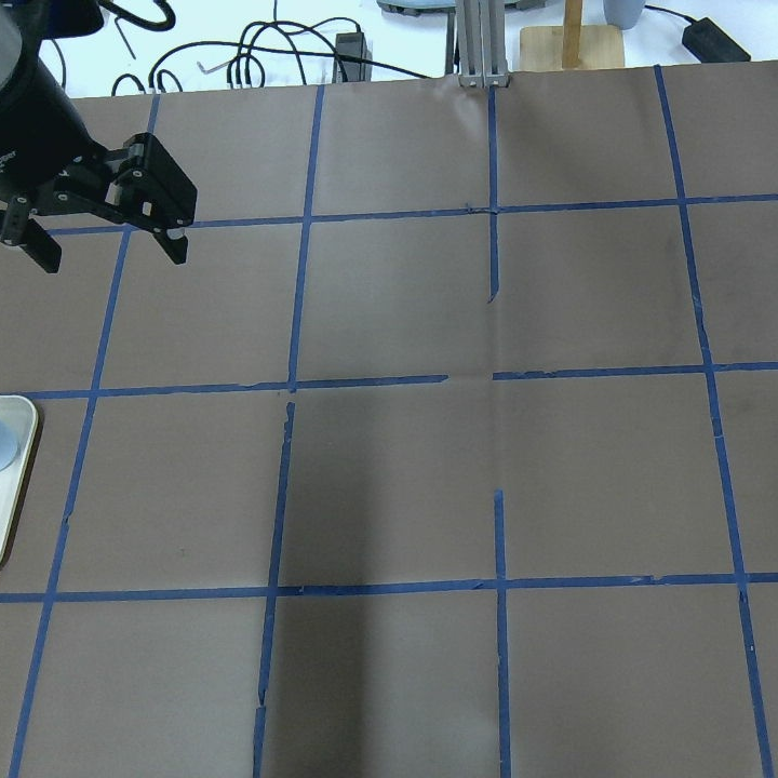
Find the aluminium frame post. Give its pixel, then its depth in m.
(481, 24), 0.972 m
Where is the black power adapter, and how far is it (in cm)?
(705, 39), 116.4 cm
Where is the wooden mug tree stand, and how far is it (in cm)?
(572, 44), 114.2 cm
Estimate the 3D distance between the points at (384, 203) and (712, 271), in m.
0.43
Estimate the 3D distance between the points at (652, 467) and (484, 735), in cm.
32.5
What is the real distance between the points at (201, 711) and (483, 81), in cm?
85.3
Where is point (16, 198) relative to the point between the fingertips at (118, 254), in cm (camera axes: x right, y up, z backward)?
-1.6, 1.7, 9.1
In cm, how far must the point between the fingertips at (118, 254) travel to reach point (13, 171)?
13.6
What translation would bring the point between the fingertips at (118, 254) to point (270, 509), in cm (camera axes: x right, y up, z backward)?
2.7, -22.9, -29.4
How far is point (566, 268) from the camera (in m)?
0.94
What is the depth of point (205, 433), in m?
0.87
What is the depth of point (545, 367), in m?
0.89
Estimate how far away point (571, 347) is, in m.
0.90
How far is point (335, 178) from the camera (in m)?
1.02
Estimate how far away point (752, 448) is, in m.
0.83
